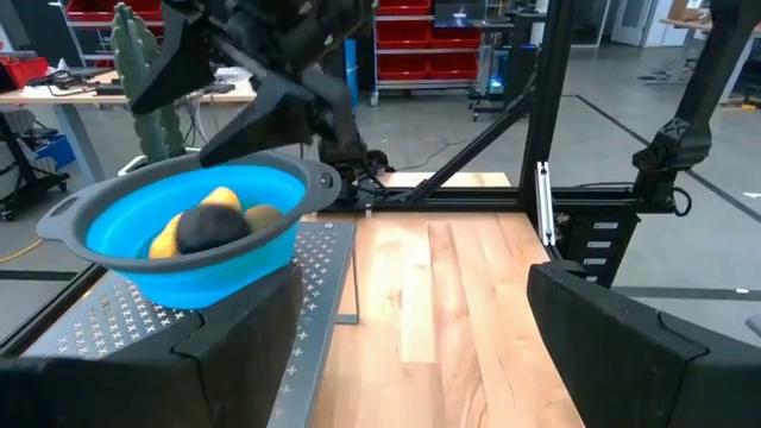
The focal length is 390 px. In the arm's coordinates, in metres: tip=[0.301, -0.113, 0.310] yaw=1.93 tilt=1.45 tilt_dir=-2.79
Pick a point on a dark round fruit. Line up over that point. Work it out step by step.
Dark round fruit: pixel (214, 228)
Spot straight below the gripper: below the picture
Error right in the picture ≈ -0.139 m
Error up in the picture ≈ 0.172 m
Picture right, in the arm's axes = (cos(yaw), sin(yaw)) = (cos(1.93), sin(1.93)) = (-0.352, 0.936)
Picture up, in the arm's axes = (-sin(yaw), cos(yaw)) = (-0.936, -0.352)
Move = error right × picture right + error up × picture up = -0.139 × (-0.352, 0.936) + 0.172 × (-0.936, -0.352) = (-0.112, -0.191) m
New position = tip + move = (0.301, -0.113) + (-0.112, -0.191) = (0.189, -0.304) m
Length of the move = √((-0.112)² + (-0.191)²) = 0.221 m
Lined up already (within 0.02 m)? 0.221 ≥ 0.02, so no
